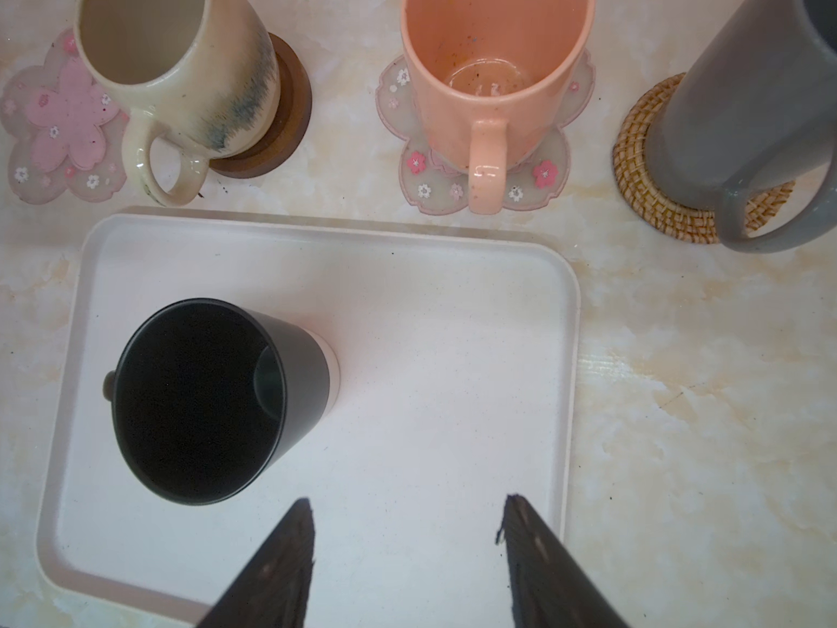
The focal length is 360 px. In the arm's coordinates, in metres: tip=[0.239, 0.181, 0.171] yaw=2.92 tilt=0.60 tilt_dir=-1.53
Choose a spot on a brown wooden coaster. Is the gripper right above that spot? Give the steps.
Brown wooden coaster: at (291, 129)
Where the gripper would land: (443, 416)
Offset right in the picture ≈ -0.111 m
Offset up in the picture ≈ 0.197 m
Picture right, in the arm's axes = (cos(yaw), sin(yaw)) = (cos(2.92), sin(2.92)) = (-0.976, 0.220)
Picture up, in the arm's axes = (-sin(yaw), cos(yaw)) = (-0.220, -0.976)
Move = offset right × picture right + offset up × picture up = -0.111 × (-0.976, 0.220) + 0.197 × (-0.220, -0.976) = (0.065, -0.217) m
Goal = tip + move = (0.239, 0.181) + (0.065, -0.217) = (0.304, -0.036) m
Length of the move = √(0.065² + (-0.217)²) = 0.227 m
Lined up (within 0.02 m)? 0.227 ≥ 0.02, so no
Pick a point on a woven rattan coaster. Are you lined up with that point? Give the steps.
Woven rattan coaster: at (637, 163)
Where the gripper would land: (443, 416)
Offset right in the picture ≈ 0.130 m
Offset up in the picture ≈ 0.156 m
Picture right, in the arm's axes = (cos(yaw), sin(yaw)) = (cos(2.92), sin(2.92)) = (-0.976, 0.220)
Picture up, in the arm's axes = (-sin(yaw), cos(yaw)) = (-0.220, -0.976)
Move = offset right × picture right + offset up × picture up = 0.130 × (-0.976, 0.220) + 0.156 × (-0.220, -0.976) = (-0.161, -0.124) m
Goal = tip + move = (0.239, 0.181) + (-0.161, -0.124) = (0.078, 0.057) m
Length of the move = √((-0.161)² + (-0.124)²) = 0.203 m
Lined up (within 0.02 m)? 0.203 ≥ 0.02, so no
